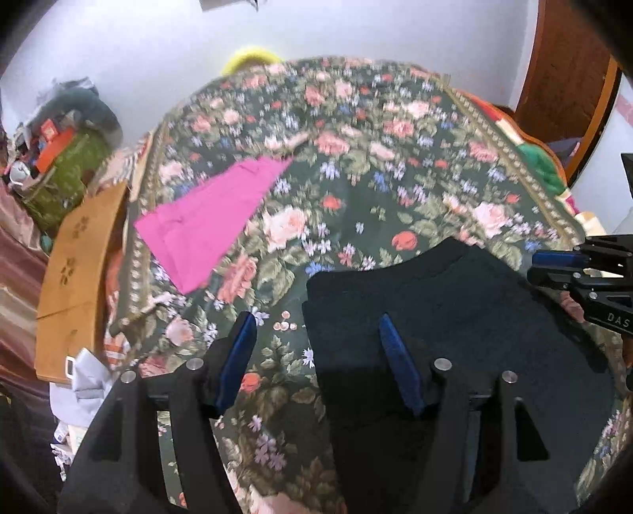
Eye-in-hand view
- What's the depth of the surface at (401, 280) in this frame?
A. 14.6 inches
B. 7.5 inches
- B
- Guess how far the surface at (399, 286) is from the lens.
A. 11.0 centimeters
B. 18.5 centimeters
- B
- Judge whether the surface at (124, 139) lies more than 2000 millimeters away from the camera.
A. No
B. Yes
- A
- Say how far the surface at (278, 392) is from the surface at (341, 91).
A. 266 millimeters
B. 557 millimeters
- B
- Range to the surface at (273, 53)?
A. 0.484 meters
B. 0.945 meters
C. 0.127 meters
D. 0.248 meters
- B
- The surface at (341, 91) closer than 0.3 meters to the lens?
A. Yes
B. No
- B
